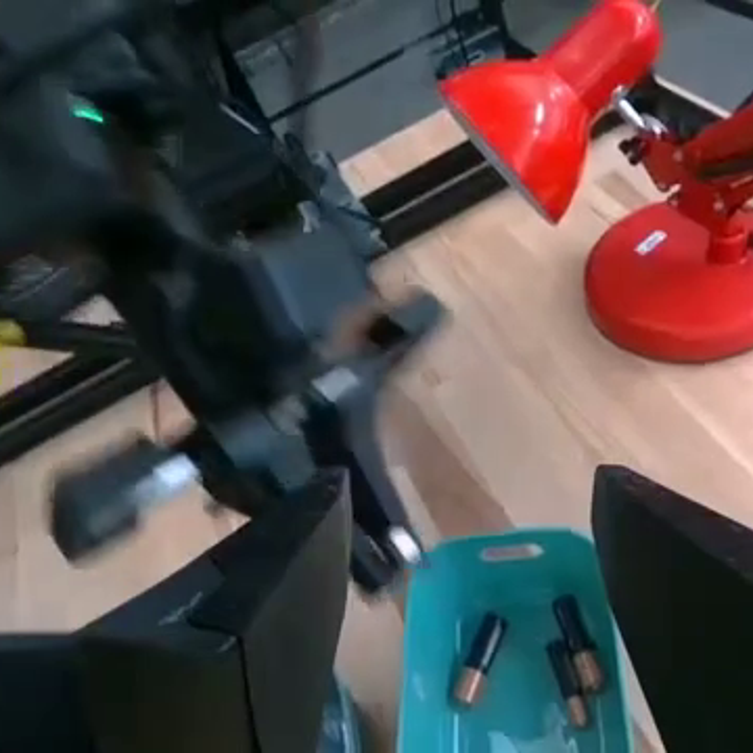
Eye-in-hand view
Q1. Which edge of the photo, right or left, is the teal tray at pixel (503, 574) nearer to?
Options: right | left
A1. right

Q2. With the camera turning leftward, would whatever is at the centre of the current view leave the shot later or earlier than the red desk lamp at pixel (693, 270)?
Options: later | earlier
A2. later

